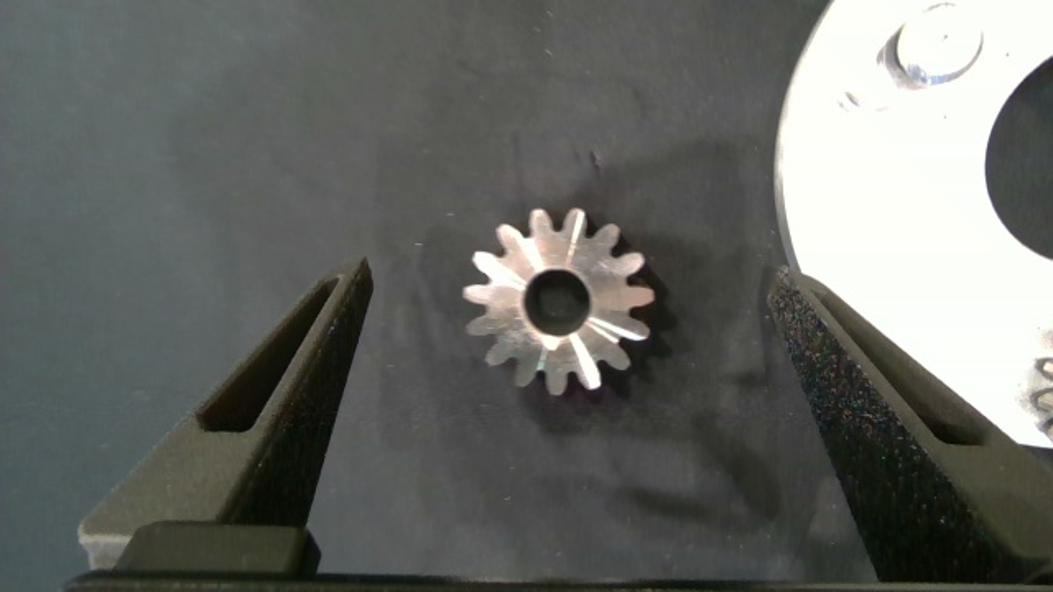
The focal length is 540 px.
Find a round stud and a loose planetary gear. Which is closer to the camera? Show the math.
Round stud: pixel (938, 43), depth ≈ 9.6 cm
Loose planetary gear: pixel (558, 300), depth ≈ 13.7 cm
Comparison: 9.6 < 13.7
Answer: round stud
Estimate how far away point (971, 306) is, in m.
0.126
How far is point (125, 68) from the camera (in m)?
0.148
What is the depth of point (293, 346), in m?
0.097
